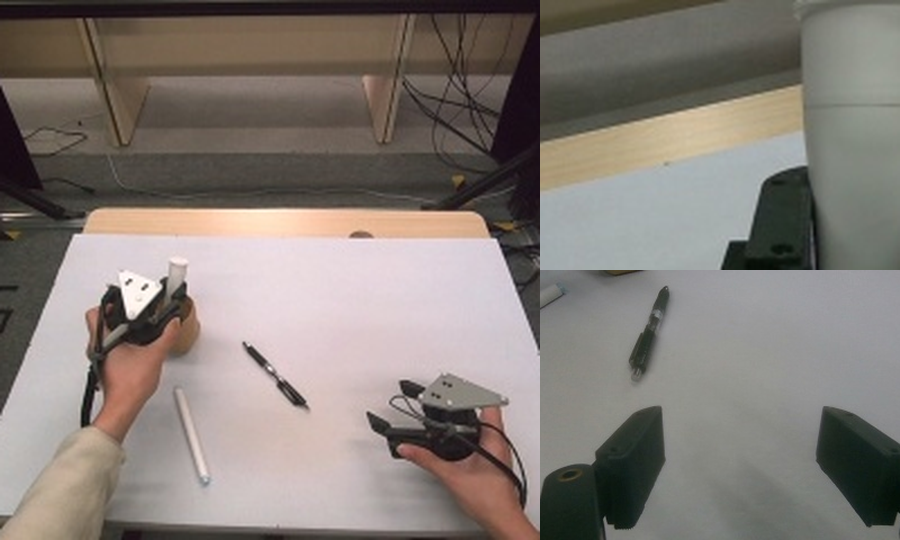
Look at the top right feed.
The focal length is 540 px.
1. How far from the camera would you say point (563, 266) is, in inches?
approximately 11.4 in
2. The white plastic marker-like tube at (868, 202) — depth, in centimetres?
approximately 8.5 cm
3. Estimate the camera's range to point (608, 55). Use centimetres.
approximately 230.4 cm
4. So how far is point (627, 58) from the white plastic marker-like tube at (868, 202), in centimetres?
approximately 221.6 cm
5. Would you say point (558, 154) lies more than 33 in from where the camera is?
nope
